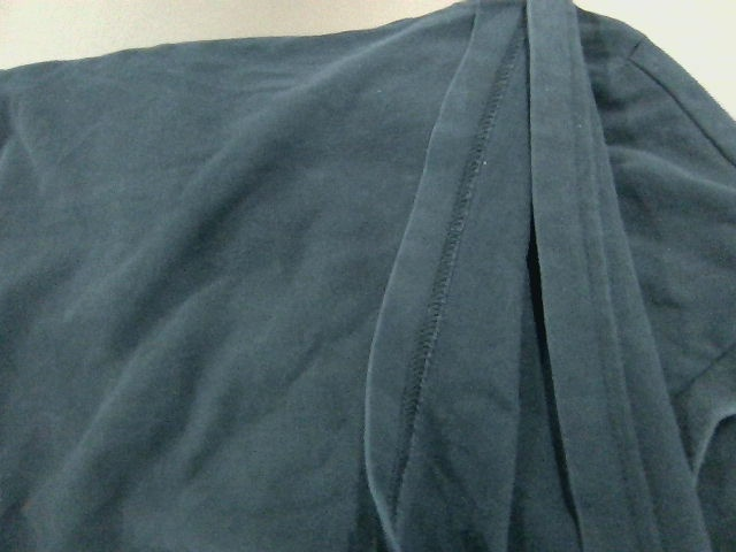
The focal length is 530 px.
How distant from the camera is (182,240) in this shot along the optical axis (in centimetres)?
22.8

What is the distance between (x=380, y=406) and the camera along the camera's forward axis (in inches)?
7.20

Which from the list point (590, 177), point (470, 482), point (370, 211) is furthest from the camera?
point (370, 211)

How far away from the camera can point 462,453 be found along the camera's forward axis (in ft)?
0.57

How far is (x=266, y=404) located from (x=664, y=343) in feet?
0.46

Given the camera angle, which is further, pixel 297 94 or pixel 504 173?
pixel 297 94

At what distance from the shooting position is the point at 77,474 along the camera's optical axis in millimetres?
208

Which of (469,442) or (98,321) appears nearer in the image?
(469,442)

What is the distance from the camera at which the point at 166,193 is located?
0.23 metres

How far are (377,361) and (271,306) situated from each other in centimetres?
5.3

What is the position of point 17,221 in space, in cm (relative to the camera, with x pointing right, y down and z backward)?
(-16.8, -2.5, -25.3)

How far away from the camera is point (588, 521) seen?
160 mm

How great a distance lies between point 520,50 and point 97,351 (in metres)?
0.22

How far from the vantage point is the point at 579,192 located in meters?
0.19

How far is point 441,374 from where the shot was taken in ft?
0.60

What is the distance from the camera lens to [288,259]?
21.9 cm

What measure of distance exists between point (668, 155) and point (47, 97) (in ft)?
0.94

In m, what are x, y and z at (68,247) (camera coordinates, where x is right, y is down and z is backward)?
(-0.137, -0.012, -0.241)

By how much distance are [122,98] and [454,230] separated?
0.17 meters

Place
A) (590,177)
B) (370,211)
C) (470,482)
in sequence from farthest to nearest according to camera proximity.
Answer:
(370,211) > (590,177) > (470,482)

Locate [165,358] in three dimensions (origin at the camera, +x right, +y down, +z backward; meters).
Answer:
(-0.083, 0.034, -0.217)

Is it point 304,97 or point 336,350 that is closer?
point 336,350

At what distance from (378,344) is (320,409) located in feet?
0.11
